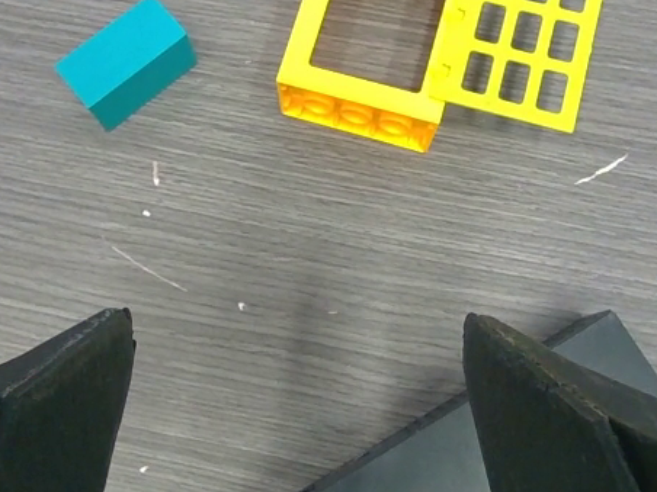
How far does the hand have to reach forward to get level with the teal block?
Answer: The teal block: 0.138 m.
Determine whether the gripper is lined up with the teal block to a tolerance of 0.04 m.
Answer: No
